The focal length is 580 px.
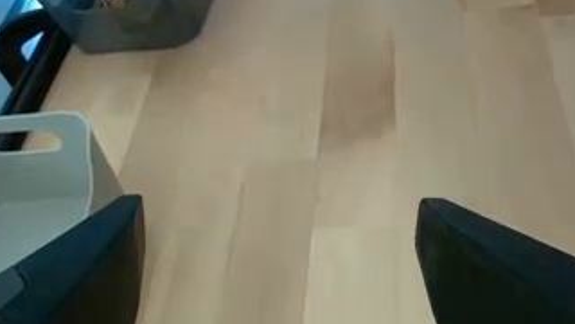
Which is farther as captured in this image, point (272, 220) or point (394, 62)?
point (394, 62)

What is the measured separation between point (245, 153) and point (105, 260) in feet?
1.01

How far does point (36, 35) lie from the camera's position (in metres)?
0.50

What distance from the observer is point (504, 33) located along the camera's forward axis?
401 mm

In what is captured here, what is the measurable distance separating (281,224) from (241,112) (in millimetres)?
100

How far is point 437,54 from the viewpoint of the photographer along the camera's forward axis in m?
0.40

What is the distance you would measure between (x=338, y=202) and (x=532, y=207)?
3.97 inches

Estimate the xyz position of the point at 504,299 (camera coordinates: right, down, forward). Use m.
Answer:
(0.029, 0.018, 0.084)

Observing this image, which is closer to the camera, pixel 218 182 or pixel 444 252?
pixel 444 252

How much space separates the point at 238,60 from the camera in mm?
446

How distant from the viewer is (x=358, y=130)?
378 millimetres

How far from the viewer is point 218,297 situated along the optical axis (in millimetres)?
327

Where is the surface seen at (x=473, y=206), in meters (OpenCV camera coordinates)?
(0.098, 0.023, 0.329)

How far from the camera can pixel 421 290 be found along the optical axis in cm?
30.6

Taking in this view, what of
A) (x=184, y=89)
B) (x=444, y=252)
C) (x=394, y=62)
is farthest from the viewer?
(x=184, y=89)

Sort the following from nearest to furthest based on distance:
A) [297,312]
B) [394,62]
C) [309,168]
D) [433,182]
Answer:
[297,312]
[433,182]
[309,168]
[394,62]

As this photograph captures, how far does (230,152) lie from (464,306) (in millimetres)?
306

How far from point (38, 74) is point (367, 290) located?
1.108 ft

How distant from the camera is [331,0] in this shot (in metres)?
0.46

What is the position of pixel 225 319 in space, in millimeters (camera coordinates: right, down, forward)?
(-34, 84, 318)

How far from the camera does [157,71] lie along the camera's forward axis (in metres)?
0.46

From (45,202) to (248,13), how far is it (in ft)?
0.73

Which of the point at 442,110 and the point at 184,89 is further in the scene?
the point at 184,89
